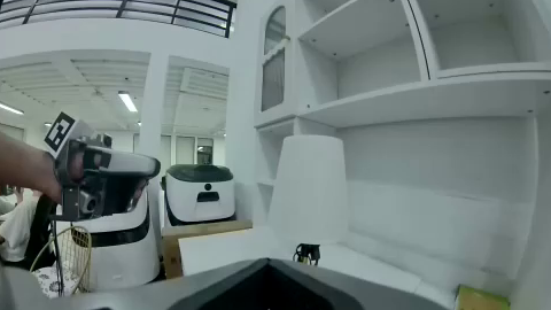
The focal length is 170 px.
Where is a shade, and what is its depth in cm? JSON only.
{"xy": [308, 211], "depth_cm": 26.3}
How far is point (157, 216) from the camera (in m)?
1.25
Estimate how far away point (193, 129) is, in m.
3.57
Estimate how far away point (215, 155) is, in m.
3.82
